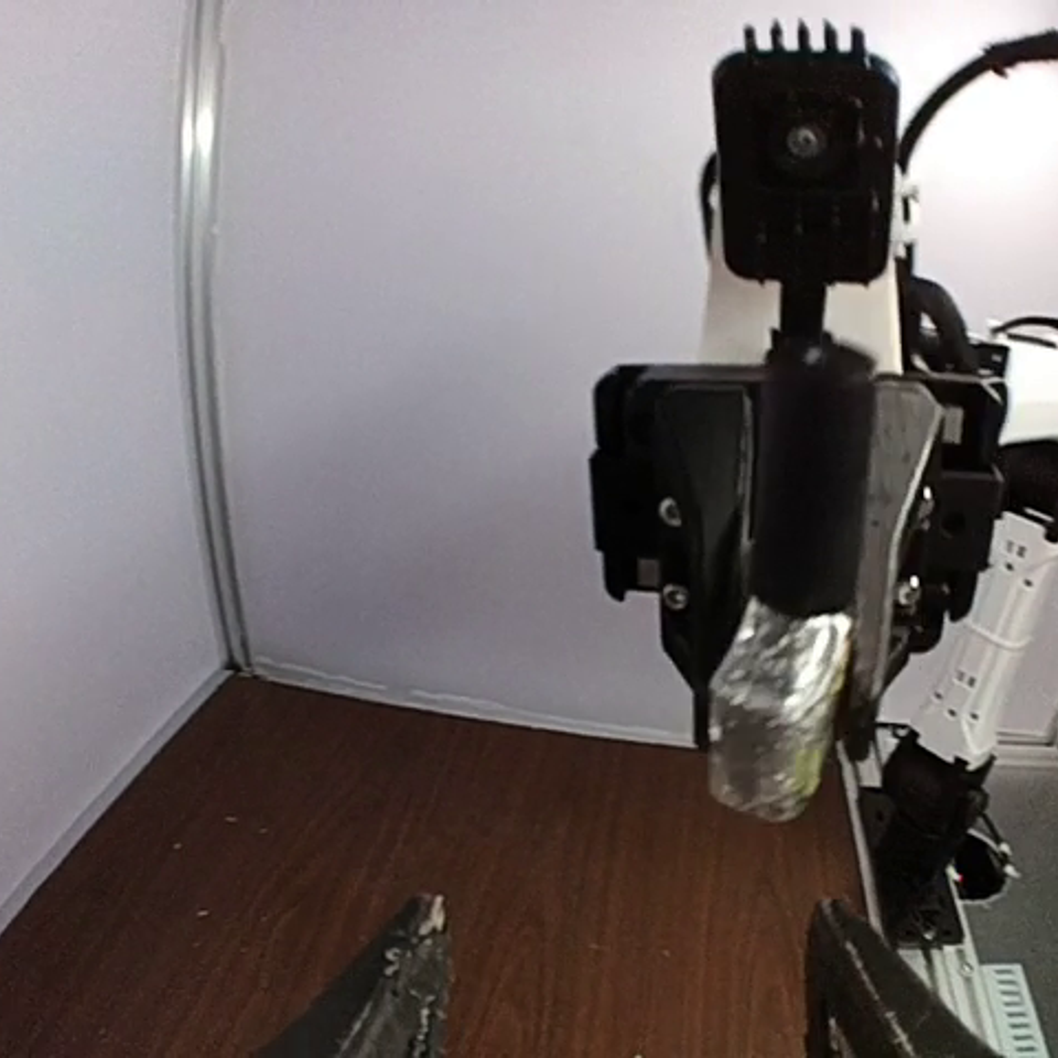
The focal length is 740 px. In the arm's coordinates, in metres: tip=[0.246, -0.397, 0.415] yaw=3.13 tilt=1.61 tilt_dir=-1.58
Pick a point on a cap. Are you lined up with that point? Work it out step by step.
Cap: pixel (812, 474)
Where the gripper would land if lowered straight down: below the picture
Offset right in the picture ≈ 0.020 m
Offset up in the picture ≈ 0.020 m
Picture right, in the arm's axes = (cos(yaw), sin(yaw)) = (cos(3.13), sin(3.13)) = (-1.000, 0.012)
Picture up, in the arm's axes = (-sin(yaw), cos(yaw)) = (-0.012, -1.000)
Move = offset right × picture right + offset up × picture up = 0.020 × (-1.000, 0.012) + 0.020 × (-0.012, -1.000) = (-0.020, -0.020) m
Goal = tip + move = (0.246, -0.397) + (-0.020, -0.020) = (0.226, -0.417) m
Length of the move = √((-0.020)² + (-0.020)²) = 0.028 m
Lined up (within 0.02 m)? 0.028 ≥ 0.02, so no
